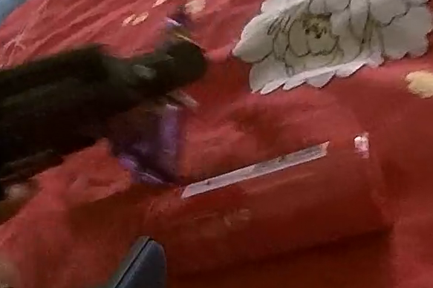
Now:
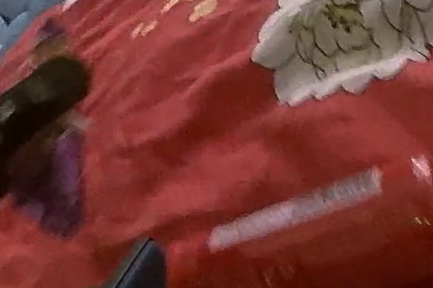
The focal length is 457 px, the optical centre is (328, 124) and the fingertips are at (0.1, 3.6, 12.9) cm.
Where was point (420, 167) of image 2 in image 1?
[360, 142]
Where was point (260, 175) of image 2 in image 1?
[231, 146]
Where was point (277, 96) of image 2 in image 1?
[251, 86]
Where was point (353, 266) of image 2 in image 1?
[299, 219]
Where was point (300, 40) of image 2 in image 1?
[276, 41]
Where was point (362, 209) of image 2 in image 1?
[311, 172]
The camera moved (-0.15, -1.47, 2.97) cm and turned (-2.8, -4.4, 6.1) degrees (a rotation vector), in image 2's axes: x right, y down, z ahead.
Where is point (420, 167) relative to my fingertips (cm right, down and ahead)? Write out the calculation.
In image 1: (360, 142)
Lens distortion: small
With the camera's turn undone = (360, 142) rotated by (2.8, 4.4, -6.1) degrees = (396, 114)
Parallax in y = 114 − 167 = -53 px
Pixels from centre = 114 − 124 = -10 px
Depth = (focal length × move down − pixels from centre × move ahead) ÷ parallax = (457 × (-1.47) − (-10) × 2.97) ÷ (-53) = (-671.79 − (-29.7)) ÷ (-53) = -642.09 ÷ (-53) = 12.1 cm
Right of the camera = (x − centre x) × depth ÷ focal length = (420 − 328) × 12.1 ÷ 457 = 2.4 cm
Down from the camera = (y − centre y) × depth ÷ focal length = (167 − 124) × 12.1 ÷ 457 = 1.1 cm
Offset = (right, down, depth) − fingertips = (2.4, 1.1, 12.1) − (0.1, 3.6, 12.9) = (2.3, -2.5, -0.8) cm
Between the fingers? no
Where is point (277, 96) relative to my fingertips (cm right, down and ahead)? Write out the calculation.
In image 1: (251, 86)
Lens distortion: small
With the camera's turn undone = (251, 86) rotated by (2.8, 4.4, -6.1) degrees = (282, 70)
Parallax in y = 70 − 96 = -26 px
Pixels from centre = 70 − 124 = -54 px
Depth = (focal length × move down − pixels from centre × move ahead) ÷ parallax = (457 × (-1.47) − (-54) × 2.97) ÷ (-26) = (-671.79 − (-160.38)) ÷ (-26) = -511.41 ÷ (-26) = 19.7 cm
Right of the camera = (x − centre x) × depth ÷ focal length = (277 − 328) × 19.7 ÷ 457 = -2.2 cm
Down from the camera = (y − centre y) × depth ÷ focal length = (96 − 124) × 19.7 ÷ 457 = -1.2 cm
Offset = (right, down, depth) − fingertips = (-2.2, -1.2, 19.7) − (0.1, 3.6, 12.9) = (-2.3, -4.8, 6.8) cm
Between the fingers? no
